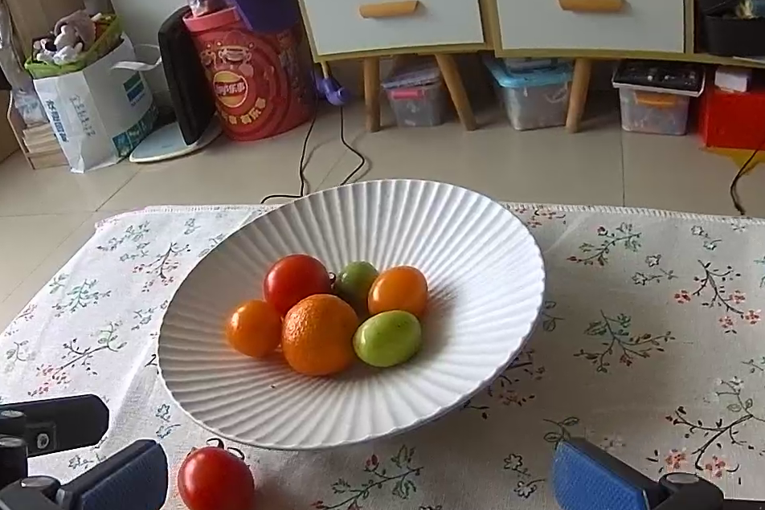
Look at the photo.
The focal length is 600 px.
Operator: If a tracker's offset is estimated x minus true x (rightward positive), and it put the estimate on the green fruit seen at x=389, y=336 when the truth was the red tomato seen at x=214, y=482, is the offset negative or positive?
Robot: Positive
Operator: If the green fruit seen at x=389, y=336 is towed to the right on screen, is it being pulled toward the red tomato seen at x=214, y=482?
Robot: No
